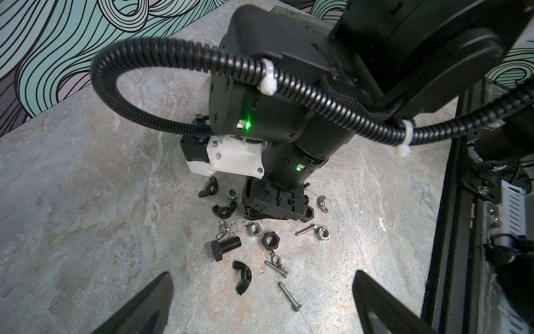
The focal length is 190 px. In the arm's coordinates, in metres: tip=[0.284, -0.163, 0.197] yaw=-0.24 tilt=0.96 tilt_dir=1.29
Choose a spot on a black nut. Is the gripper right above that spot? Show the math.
Black nut: pixel (271, 239)
Spot straight below the gripper: (256, 276)
Offset right in the image ~ 0.023 m
Offset up in the image ~ 0.048 m
Image right, in the arm's axes = (cos(yaw), sin(yaw)) = (cos(-0.24), sin(-0.24)) = (0.971, -0.238)
Image up, in the arm's axes = (-sin(yaw), cos(yaw)) = (0.238, 0.971)
Move = offset right * image right + offset up * image up = 0.023 * (0.971, -0.238) + 0.048 * (0.238, 0.971) = (0.034, 0.041) m
New position = tip + move = (0.284, -0.163) + (0.034, 0.041) = (0.318, -0.122) m
Distance to move = sqrt(0.034**2 + 0.041**2) = 0.053 m
Lined up (within 0.02 m)? 0.053 >= 0.02, so no
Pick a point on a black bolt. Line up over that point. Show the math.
Black bolt: pixel (229, 245)
Spot straight below the gripper: (256, 276)
Offset right in the image ~ -0.039 m
Offset up in the image ~ 0.039 m
Image right, in the arm's axes = (cos(yaw), sin(yaw)) = (cos(-0.24), sin(-0.24)) = (0.971, -0.238)
Image up, in the arm's axes = (-sin(yaw), cos(yaw)) = (0.238, 0.971)
Move = offset right * image right + offset up * image up = -0.039 * (0.971, -0.238) + 0.039 * (0.238, 0.971) = (-0.029, 0.047) m
New position = tip + move = (0.284, -0.163) + (-0.029, 0.047) = (0.255, -0.116) m
Distance to move = sqrt((-0.029)**2 + 0.047**2) = 0.055 m
Already lined up (within 0.02 m)? 0.055 >= 0.02, so no
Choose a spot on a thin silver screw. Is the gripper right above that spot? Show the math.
Thin silver screw: pixel (312, 226)
Spot straight below the gripper: (256, 276)
Offset right in the image ~ 0.089 m
Offset up in the image ~ 0.066 m
Image right, in the arm's axes = (cos(yaw), sin(yaw)) = (cos(-0.24), sin(-0.24)) = (0.971, -0.238)
Image up, in the arm's axes = (-sin(yaw), cos(yaw)) = (0.238, 0.971)
Move = offset right * image right + offset up * image up = 0.089 * (0.971, -0.238) + 0.066 * (0.238, 0.971) = (0.102, 0.043) m
New position = tip + move = (0.284, -0.163) + (0.102, 0.043) = (0.386, -0.120) m
Distance to move = sqrt(0.102**2 + 0.043**2) = 0.111 m
Lined up (within 0.02 m)? 0.111 >= 0.02, so no
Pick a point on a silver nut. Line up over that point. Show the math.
Silver nut: pixel (232, 193)
Spot straight below the gripper: (256, 276)
Offset right in the image ~ -0.041 m
Offset up in the image ~ 0.119 m
Image right, in the arm's axes = (cos(yaw), sin(yaw)) = (cos(-0.24), sin(-0.24)) = (0.971, -0.238)
Image up, in the arm's axes = (-sin(yaw), cos(yaw)) = (0.238, 0.971)
Move = offset right * image right + offset up * image up = -0.041 * (0.971, -0.238) + 0.119 * (0.238, 0.971) = (-0.011, 0.125) m
New position = tip + move = (0.284, -0.163) + (-0.011, 0.125) = (0.273, -0.038) m
Distance to move = sqrt((-0.011)**2 + 0.125**2) = 0.125 m
Already lined up (within 0.02 m)? 0.125 >= 0.02, so no
